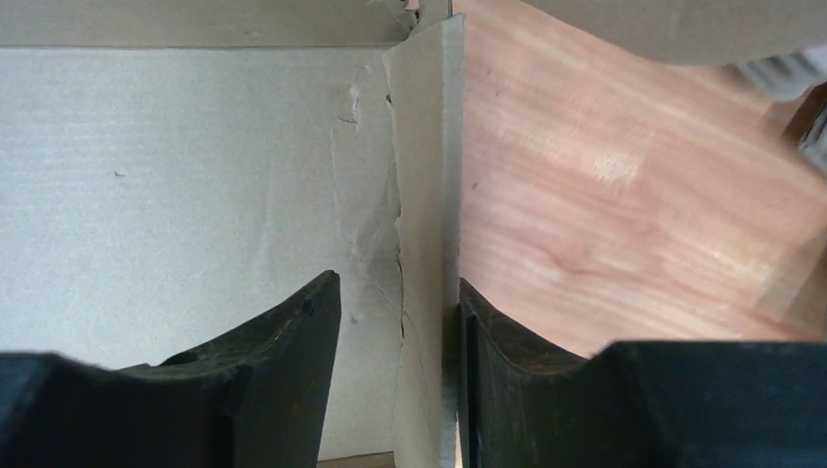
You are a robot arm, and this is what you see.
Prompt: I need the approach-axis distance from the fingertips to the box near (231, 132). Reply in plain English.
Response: The box near (231, 132) lies ahead of the gripper tips, along the gripper axis, by 4.1 centimetres.

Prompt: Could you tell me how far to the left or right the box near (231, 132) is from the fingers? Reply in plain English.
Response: To be in line with the box near (231, 132), the fingertips should slide 5.8 centimetres left.

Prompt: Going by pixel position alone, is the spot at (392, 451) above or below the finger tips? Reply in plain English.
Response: In the shot, the spot at (392, 451) is below the finger tips.

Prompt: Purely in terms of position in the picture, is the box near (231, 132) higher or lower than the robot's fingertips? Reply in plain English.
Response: The box near (231, 132) is higher in the picture.

